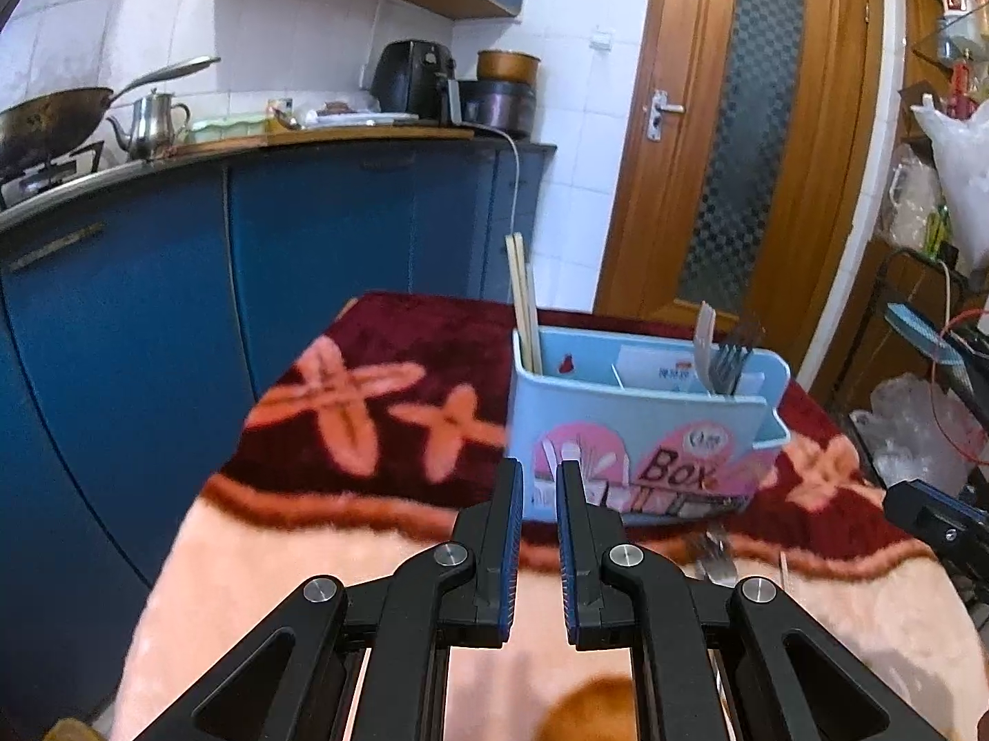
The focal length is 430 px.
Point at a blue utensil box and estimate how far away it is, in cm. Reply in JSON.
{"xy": [664, 450], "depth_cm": 23.2}
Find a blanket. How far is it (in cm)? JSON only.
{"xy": [354, 466], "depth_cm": 26.6}
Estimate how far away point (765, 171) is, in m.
1.191
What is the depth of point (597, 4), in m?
1.141
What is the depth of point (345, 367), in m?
0.360
